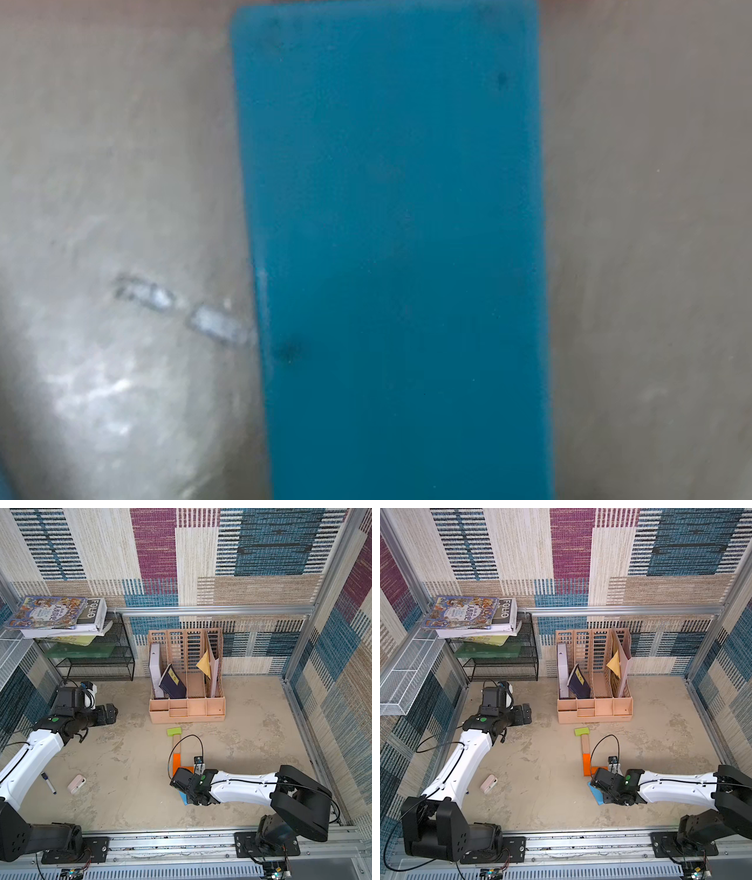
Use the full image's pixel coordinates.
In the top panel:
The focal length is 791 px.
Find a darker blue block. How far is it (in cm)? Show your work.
Position in the image: (402, 305)
Edges: (266, 431), (549, 422)
Span in pixels = sqrt((549 - 266)^2 + (431 - 422)^2) = 283 px
Physical span: about 2.8 cm
Distance from the camera = focal length * physical span / span in pixels = 791 * 2.8 / 283 = 7.8 cm
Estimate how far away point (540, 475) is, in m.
0.078
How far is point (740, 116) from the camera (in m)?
0.092
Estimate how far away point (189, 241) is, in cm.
9.4
